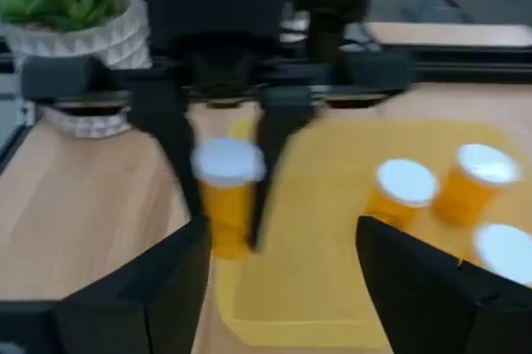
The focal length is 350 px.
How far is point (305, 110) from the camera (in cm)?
15.8
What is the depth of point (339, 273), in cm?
28.8
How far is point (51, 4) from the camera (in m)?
0.310
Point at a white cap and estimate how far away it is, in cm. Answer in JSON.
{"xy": [227, 158], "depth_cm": 14.4}
